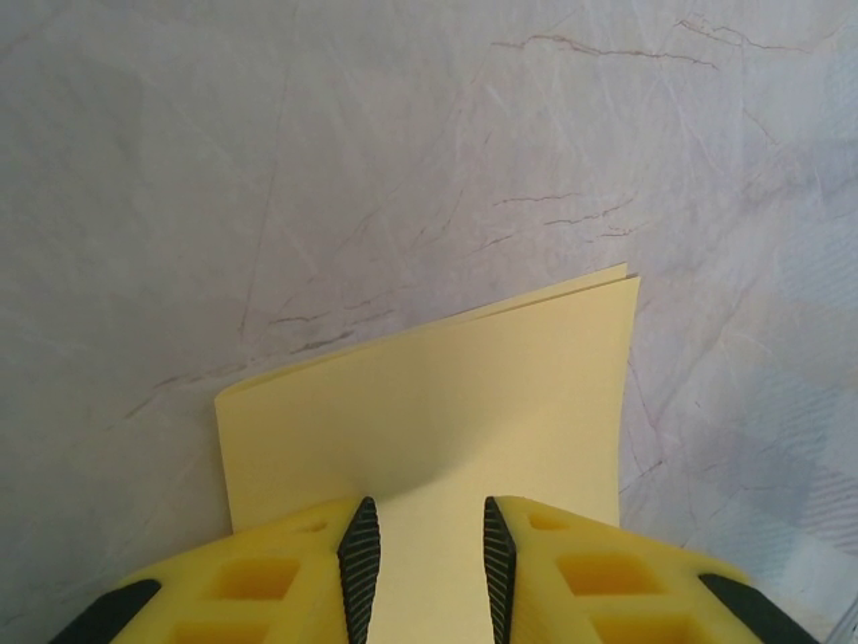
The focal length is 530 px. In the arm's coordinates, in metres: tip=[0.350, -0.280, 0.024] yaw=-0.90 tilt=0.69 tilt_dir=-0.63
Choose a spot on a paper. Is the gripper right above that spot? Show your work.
Paper: at (465, 408)
Going straight down, the gripper lands at: (405, 506)
Offset right in the picture ≈ 0.014 m
Offset up in the picture ≈ 0.016 m
Picture right, in the arm's axes = (cos(yaw), sin(yaw)) = (cos(-0.90), sin(-0.90)) = (0.622, -0.783)
Picture up, in the arm's axes = (-sin(yaw), cos(yaw)) = (0.783, 0.622)
Move = offset right * picture right + offset up * picture up = 0.014 * (0.622, -0.783) + 0.016 * (0.783, 0.622) = (0.021, -0.001) m
Target = tip + move = (0.350, -0.280) + (0.021, -0.001) = (0.371, -0.281) m
Length of the move = sqrt(0.021^2 + (-0.001)^2) = 0.021 m
Lined up (within 0.02 m)? 0.021 >= 0.02, so no
